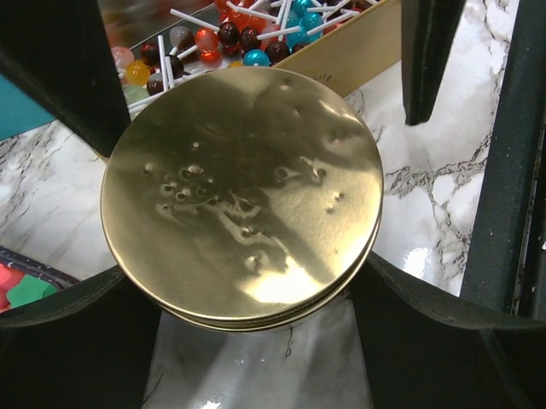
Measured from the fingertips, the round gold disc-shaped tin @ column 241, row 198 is 6cm away.
